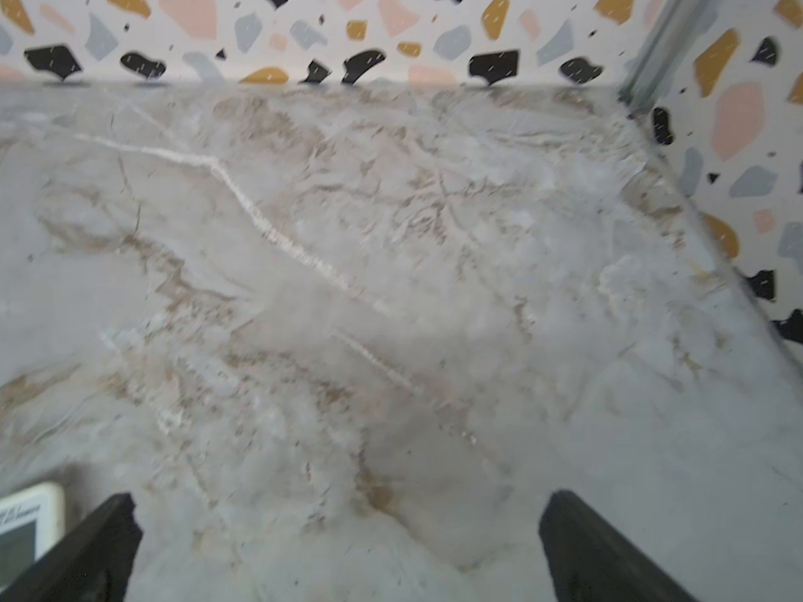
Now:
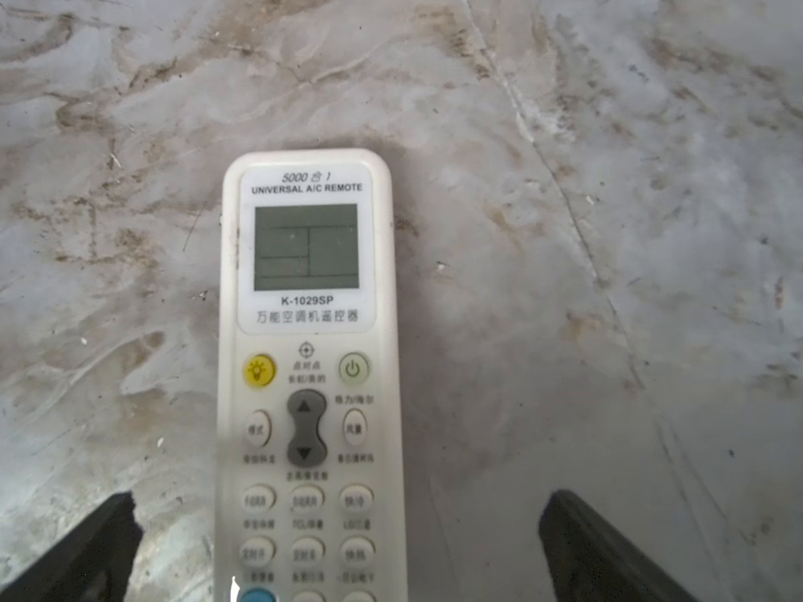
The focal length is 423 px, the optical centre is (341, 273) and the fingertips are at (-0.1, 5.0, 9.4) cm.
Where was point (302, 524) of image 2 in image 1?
out of view
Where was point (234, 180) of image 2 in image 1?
out of view
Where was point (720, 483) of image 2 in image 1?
out of view
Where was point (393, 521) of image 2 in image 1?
out of view
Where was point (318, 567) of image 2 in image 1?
out of view
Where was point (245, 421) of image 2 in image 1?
out of view
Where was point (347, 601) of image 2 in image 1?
out of view
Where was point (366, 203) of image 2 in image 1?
[42, 516]
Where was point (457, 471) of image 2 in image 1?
out of view
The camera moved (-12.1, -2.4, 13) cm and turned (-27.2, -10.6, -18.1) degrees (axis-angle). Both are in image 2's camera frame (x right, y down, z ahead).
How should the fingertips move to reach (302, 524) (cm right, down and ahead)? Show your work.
Match in image 1: out of view, so can't triangulate
Estimated depth ~ 11.3 cm
Right of the camera ~ -1.0 cm
Down from the camera ~ 6.3 cm
Offset = (right, down, depth) - fingertips = (-1.0, 6.3, 11.3) - (-0.1, 5.0, 9.4) = (-0.9, 1.3, 1.9) cm
Would closing now pinch that exact spot? no
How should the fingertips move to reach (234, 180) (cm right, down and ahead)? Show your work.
Match in image 1: out of view, so can't triangulate
Estimated depth ~ 12.6 cm
Right of the camera ~ -3.2 cm
Down from the camera ~ -2.6 cm
Offset = (right, down, depth) - fingertips = (-3.2, -2.6, 12.6) - (-0.1, 5.0, 9.4) = (-3.1, -7.6, 3.2) cm
Would closing now pinch that exact spot? no
